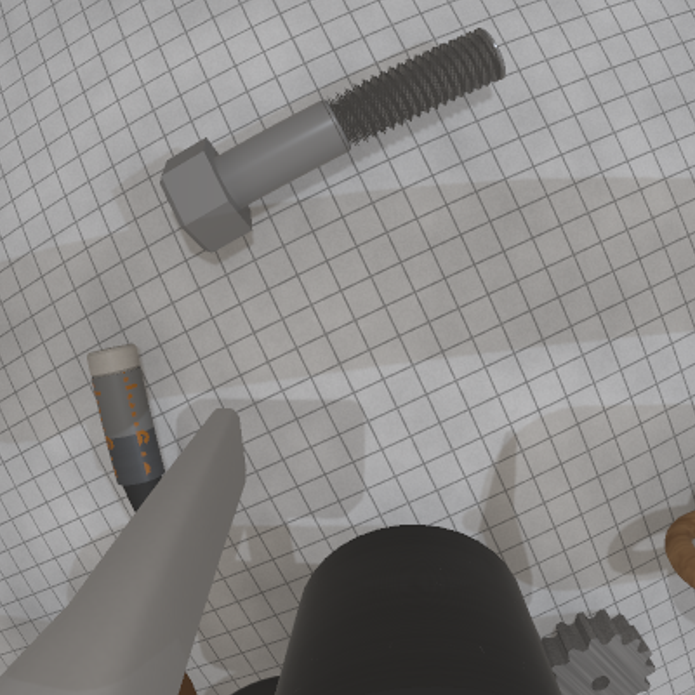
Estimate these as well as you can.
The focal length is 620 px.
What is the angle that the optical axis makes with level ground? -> 82°.
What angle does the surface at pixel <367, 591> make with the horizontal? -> 90°.
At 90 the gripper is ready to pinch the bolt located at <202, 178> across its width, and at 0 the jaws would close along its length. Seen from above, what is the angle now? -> 27°.
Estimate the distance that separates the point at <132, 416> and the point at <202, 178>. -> 8.5 cm.
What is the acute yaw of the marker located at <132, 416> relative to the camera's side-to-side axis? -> 80°.
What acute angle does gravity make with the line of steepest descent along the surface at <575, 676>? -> 90°.
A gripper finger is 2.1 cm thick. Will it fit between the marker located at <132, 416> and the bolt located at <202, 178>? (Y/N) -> Y.
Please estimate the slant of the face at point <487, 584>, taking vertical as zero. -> 0°.
